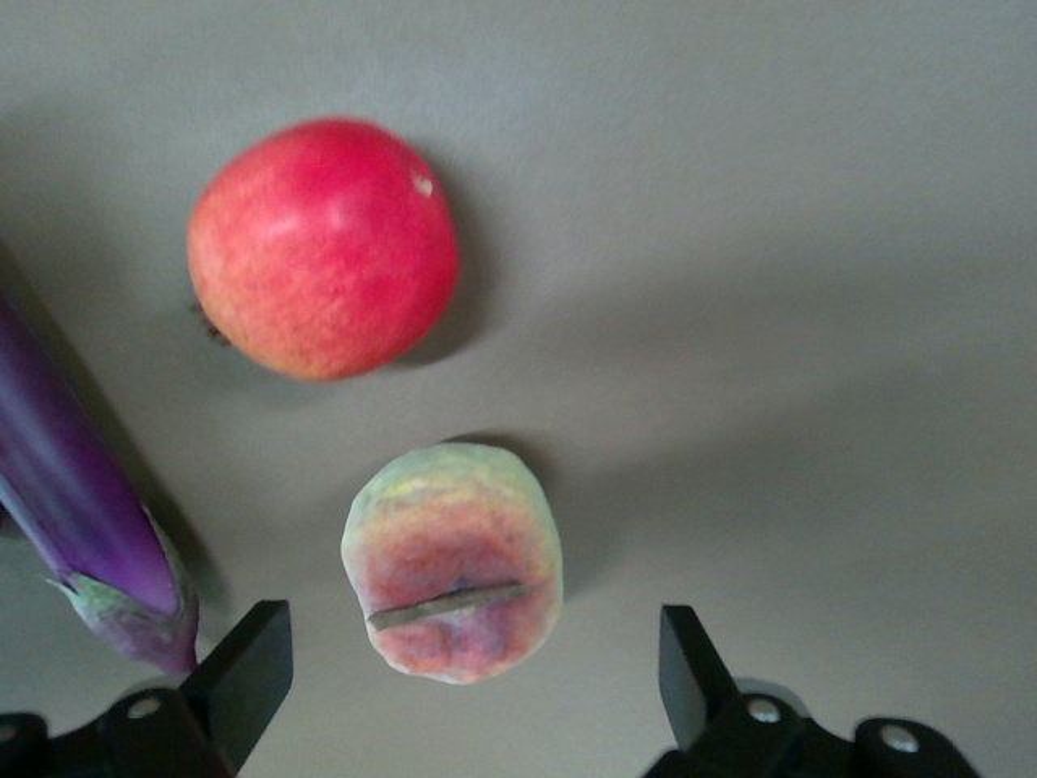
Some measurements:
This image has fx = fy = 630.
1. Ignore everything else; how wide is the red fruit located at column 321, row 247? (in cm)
7.3 cm
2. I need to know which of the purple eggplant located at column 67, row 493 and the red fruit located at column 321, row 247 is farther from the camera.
the purple eggplant
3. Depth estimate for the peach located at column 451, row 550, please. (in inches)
7.2 in
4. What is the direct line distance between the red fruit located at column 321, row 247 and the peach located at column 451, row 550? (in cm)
9.2 cm
